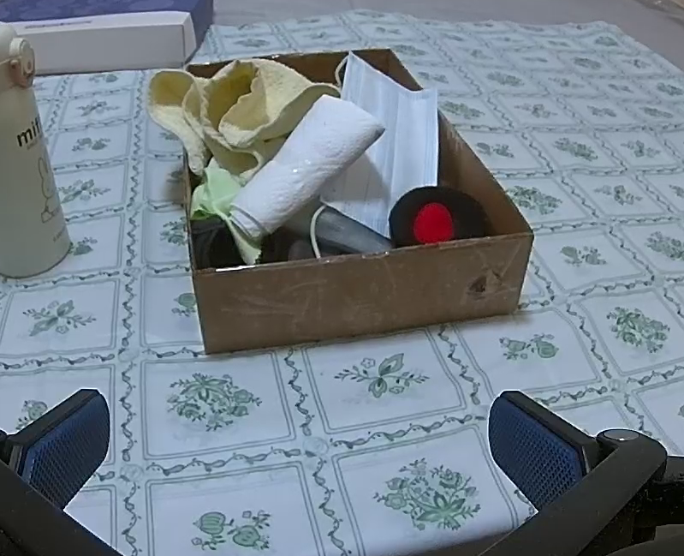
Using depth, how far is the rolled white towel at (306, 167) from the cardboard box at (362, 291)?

Approx. 3.6 in.

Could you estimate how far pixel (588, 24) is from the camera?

Approx. 40.5 in.

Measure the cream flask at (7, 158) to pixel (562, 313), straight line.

Approx. 15.5 in.

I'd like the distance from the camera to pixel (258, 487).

Approx. 12.4 in.

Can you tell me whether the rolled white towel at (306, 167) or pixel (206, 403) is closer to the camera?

Pixel (206, 403).

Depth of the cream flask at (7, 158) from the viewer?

Approx. 15.0 in.

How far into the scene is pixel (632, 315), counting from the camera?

Approx. 17.2 in.

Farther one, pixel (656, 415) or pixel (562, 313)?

Pixel (562, 313).

